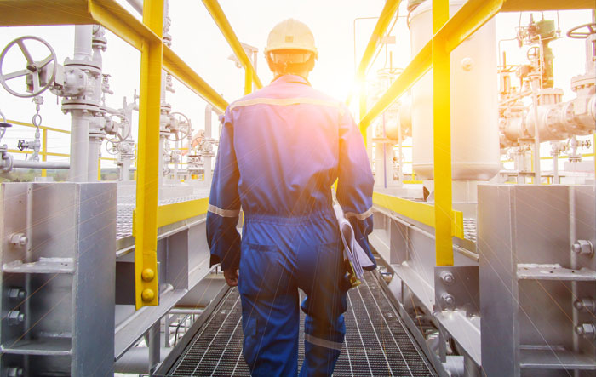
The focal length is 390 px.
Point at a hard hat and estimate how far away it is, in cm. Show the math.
Pixel: (291, 37)
Opposite edges: (268, 37), (313, 38)
Span in the image = sqrt((313 - 268)^2 + (38 - 37)^2) = 45 px
Real span: about 18.1 cm
Distance = focal length * real span / span in the image = 390 * 18.1 / 45 = 156.9 cm
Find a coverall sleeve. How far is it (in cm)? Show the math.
Pixel: (356, 181)
Opposite edges: (344, 106), (368, 268)
Span in the image = sqrt((368 - 344)^2 + (268 - 106)^2) = 164 px
Real span: about 62.4 cm
Distance = focal length * real span / span in the image = 390 * 62.4 / 164 = 148.4 cm
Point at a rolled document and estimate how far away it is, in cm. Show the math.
Pixel: (352, 248)
Opposite edges: (337, 204), (359, 283)
Span in the image = sqrt((359 - 337)^2 + (283 - 204)^2) = 82 px
Real span: about 29.7 cm
Distance = focal length * real span / span in the image = 390 * 29.7 / 82 = 141.3 cm
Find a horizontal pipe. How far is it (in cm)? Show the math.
Pixel: (39, 164)
Opposite edges: (13, 163), (70, 166)
Span in the image = sqrt((70 - 13)^2 + (166 - 163)^2) = 57 px
Real span: about 57.5 cm
Distance = focal length * real span / span in the image = 390 * 57.5 / 57 = 393.4 cm
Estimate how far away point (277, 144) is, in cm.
142.2
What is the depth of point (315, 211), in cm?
143.6
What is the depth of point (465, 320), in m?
1.371
